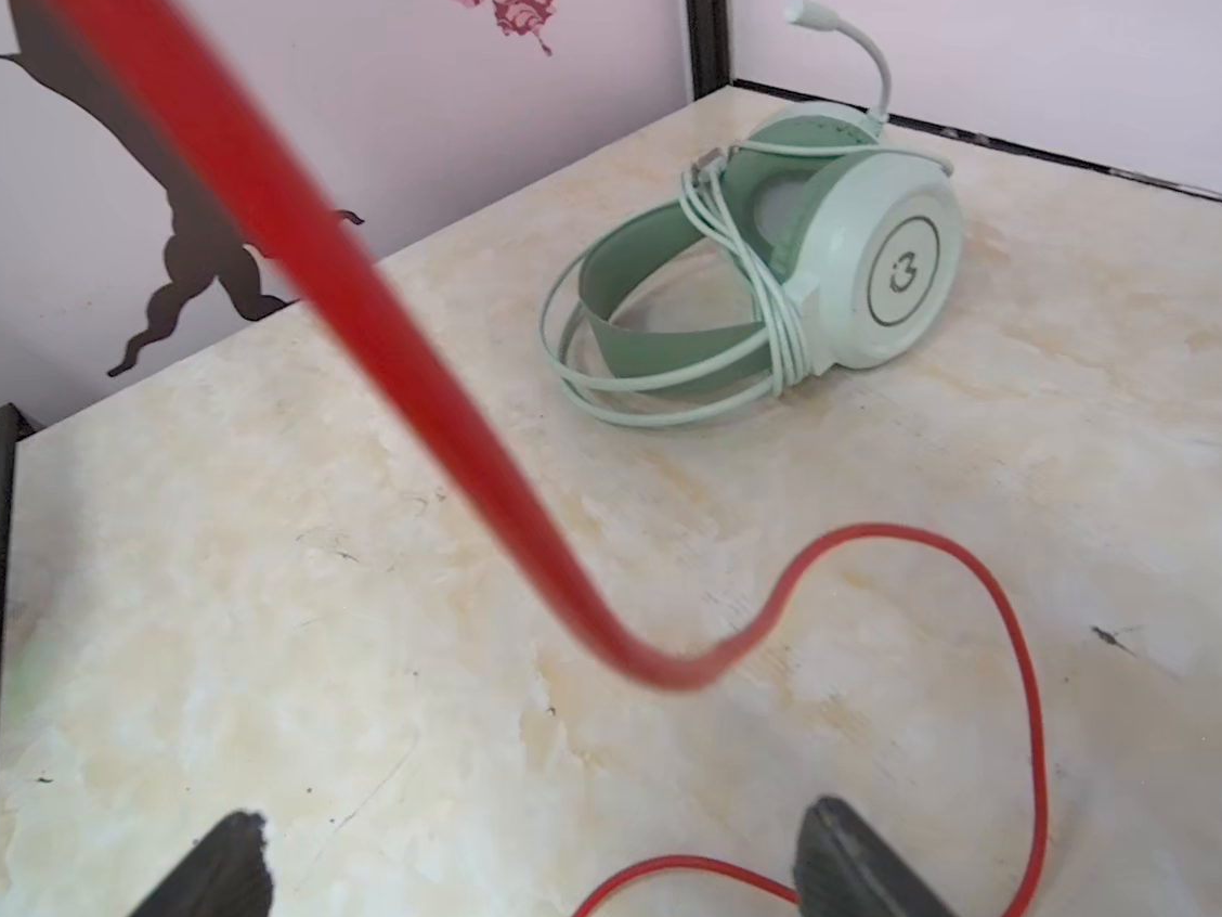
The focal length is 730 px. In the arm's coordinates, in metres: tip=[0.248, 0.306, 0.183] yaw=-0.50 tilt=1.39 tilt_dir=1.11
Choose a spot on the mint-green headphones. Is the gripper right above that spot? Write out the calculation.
Mint-green headphones: at (831, 212)
Going straight down, the gripper lands: below the image
Gap right in the image ≈ 0.134 m
Gap up in the image ≈ 0.284 m
Image right, in the arm's axes = (cos(yaw), sin(yaw)) = (cos(-0.50), sin(-0.50)) = (0.878, -0.479)
Image up, in the arm's axes = (-sin(yaw), cos(yaw)) = (0.479, 0.878)
Move = gap right * image right + gap up * image up = 0.134 * (0.878, -0.479) + 0.284 * (0.479, 0.878) = (0.254, 0.185) m
Goal = tip + move = (0.248, 0.306) + (0.254, 0.185) = (0.502, 0.491) m
Length of the move = sqrt(0.254^2 + 0.185^2) = 0.314 m
Lined up (within 0.02 m)? 0.314 >= 0.02, so no
